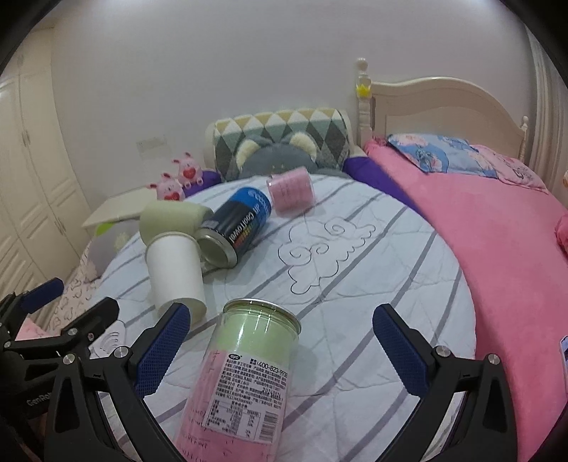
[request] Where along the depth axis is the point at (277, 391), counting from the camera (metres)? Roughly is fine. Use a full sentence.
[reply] From the lens, the point at (277, 391) is about 0.11 m away.
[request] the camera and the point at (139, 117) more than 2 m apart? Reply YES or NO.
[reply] NO
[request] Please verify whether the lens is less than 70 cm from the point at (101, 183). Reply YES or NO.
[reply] NO
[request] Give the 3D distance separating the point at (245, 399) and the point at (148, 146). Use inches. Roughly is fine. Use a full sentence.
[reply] A straight line from the point at (245, 399) to the point at (148, 146) would be 60 in long.
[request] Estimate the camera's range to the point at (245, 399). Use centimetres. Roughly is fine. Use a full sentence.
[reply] Relative to the camera, the point at (245, 399) sits at a depth of 10 cm.
